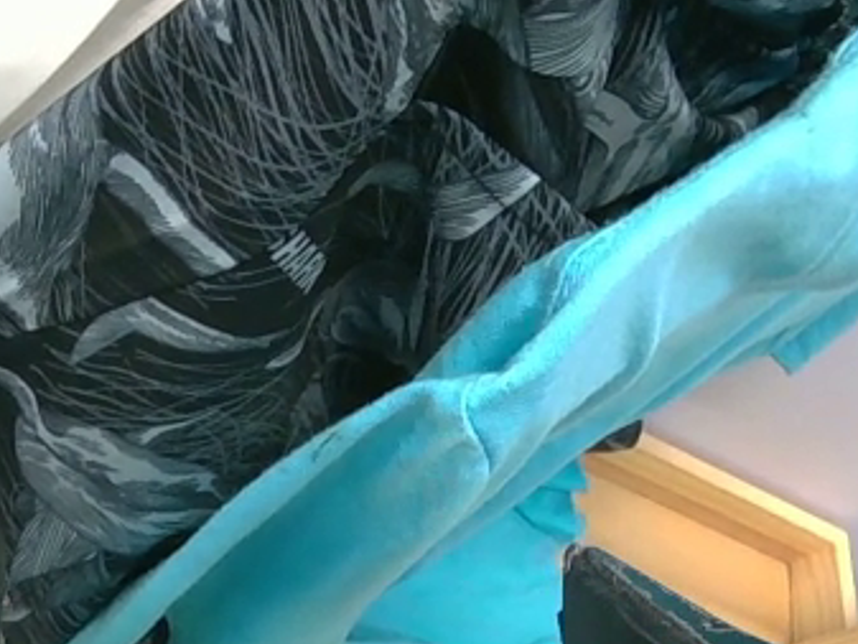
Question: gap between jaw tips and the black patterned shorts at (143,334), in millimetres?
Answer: 80 millimetres

